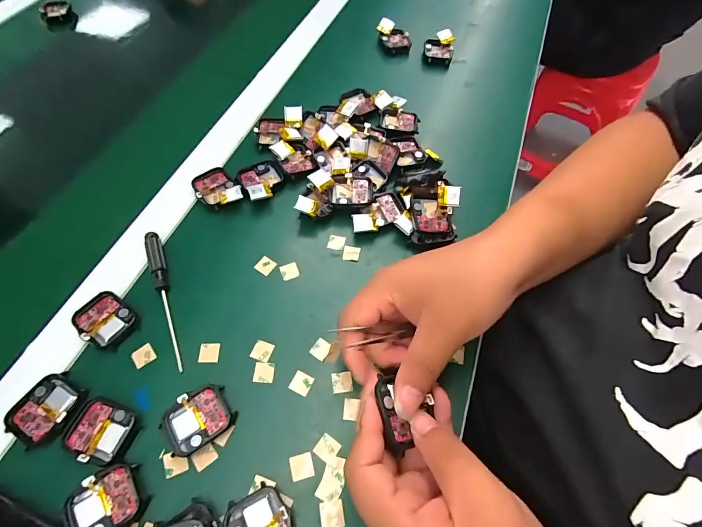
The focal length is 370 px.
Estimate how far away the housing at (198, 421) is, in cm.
26.4
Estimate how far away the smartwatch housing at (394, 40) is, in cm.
50.8
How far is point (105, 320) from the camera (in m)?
0.295
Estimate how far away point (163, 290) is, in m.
0.305
